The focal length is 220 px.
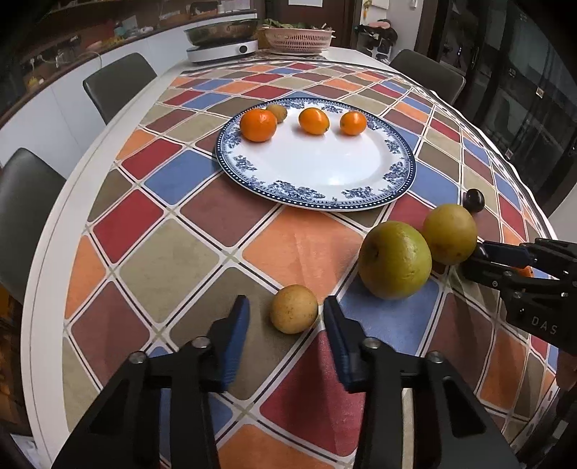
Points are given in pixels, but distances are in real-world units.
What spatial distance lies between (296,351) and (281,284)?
45mm

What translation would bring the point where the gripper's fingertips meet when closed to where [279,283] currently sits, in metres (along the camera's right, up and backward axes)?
(-0.004, 0.009, -0.015)

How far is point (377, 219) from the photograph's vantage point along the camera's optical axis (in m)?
0.17

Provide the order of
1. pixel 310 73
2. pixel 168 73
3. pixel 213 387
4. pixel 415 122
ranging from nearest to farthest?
pixel 213 387
pixel 415 122
pixel 310 73
pixel 168 73

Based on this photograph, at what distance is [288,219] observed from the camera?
17.2 cm

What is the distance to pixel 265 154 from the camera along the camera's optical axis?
0.21 meters

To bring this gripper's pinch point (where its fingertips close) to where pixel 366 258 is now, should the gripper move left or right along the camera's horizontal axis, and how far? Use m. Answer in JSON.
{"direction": "right", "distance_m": 0.047}

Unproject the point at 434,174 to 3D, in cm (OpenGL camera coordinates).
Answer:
(17.9, 8.5, -21.4)

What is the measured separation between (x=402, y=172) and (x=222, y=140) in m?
0.19

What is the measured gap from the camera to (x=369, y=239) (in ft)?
0.42

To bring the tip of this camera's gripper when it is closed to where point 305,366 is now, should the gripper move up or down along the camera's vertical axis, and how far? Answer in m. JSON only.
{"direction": "down", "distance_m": 0.037}

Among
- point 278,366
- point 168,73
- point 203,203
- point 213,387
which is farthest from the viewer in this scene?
point 168,73

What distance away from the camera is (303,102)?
26.7 cm

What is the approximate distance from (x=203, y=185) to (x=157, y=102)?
13.09 inches

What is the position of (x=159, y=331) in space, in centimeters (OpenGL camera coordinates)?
(-8.5, -5.8, -12.4)

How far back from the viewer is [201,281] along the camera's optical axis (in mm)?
144

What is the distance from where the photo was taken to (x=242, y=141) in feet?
0.71

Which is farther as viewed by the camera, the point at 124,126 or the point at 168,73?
the point at 168,73

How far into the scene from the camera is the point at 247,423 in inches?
3.84

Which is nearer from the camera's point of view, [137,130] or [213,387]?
[213,387]

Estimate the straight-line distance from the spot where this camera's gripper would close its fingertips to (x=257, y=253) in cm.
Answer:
4.4

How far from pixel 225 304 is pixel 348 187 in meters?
0.14

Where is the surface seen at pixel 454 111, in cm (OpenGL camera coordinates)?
(45.3, 36.0, -38.3)

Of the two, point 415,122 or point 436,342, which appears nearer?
point 436,342

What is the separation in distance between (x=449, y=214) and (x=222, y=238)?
17.1 centimetres

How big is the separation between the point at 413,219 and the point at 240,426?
0.21 metres

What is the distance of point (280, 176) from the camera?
0.19 metres
